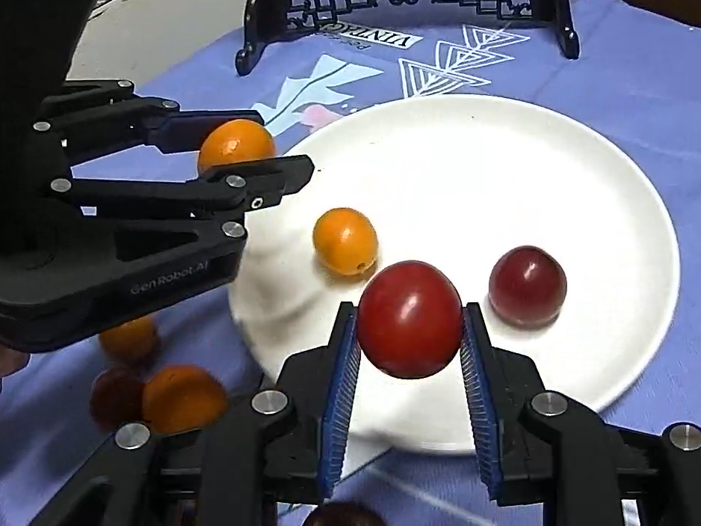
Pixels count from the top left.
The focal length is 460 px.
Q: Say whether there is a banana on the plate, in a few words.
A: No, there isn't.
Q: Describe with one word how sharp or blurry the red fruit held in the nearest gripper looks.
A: Sharp
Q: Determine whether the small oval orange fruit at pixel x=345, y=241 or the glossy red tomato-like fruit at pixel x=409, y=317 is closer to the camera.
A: the glossy red tomato-like fruit
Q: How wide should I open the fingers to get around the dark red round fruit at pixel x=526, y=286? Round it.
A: around 4 cm
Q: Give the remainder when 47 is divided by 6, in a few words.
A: The remainder is 5.
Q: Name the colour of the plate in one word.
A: White
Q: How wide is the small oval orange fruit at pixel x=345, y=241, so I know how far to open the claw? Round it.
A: around 4 cm
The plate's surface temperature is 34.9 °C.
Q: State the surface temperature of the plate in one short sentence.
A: The plate's surface temperature is 34.9 °C.
